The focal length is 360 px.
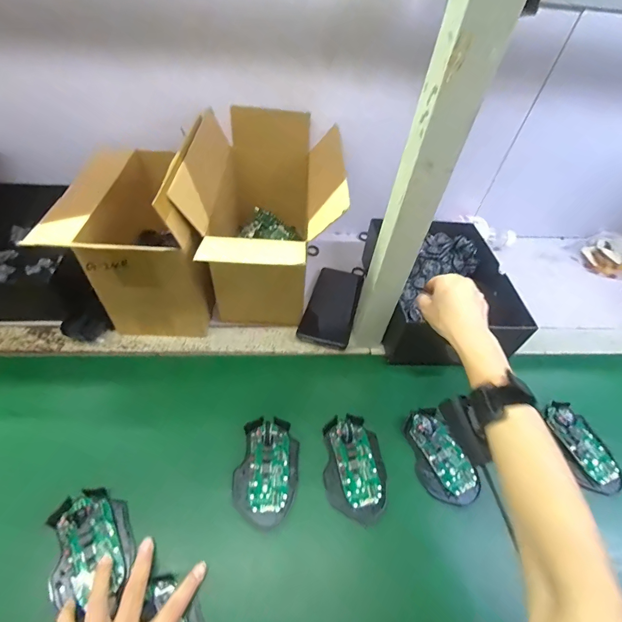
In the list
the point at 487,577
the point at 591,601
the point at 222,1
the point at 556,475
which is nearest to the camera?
the point at 591,601

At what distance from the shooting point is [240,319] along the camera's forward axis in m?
0.56

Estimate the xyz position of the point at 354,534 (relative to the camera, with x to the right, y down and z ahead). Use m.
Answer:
(0.058, 0.295, 0.471)

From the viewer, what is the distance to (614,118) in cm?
78.2

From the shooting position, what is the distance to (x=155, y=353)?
20.58 inches

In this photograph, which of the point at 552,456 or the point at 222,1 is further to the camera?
the point at 222,1

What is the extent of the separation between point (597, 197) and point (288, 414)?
0.88 metres

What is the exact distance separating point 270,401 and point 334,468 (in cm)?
16.0

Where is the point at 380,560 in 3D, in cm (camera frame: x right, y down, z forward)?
(8.6, 30.9, 44.1)

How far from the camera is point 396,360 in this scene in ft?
1.76

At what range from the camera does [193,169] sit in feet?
1.94

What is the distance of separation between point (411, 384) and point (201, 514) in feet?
1.17

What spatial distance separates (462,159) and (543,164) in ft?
1.32

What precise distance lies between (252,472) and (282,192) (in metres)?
0.46

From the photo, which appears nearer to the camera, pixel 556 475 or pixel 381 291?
pixel 556 475

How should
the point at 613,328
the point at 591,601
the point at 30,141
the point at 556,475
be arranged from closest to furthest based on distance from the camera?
the point at 591,601 → the point at 556,475 → the point at 613,328 → the point at 30,141

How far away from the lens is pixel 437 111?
282mm

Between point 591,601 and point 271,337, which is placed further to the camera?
point 271,337

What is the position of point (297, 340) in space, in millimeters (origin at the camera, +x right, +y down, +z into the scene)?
(-21, 46, 547)

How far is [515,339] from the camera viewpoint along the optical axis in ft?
1.67

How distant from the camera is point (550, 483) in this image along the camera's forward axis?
28.6cm

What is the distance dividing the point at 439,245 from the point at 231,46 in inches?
17.56

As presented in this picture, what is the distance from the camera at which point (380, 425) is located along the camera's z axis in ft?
1.70
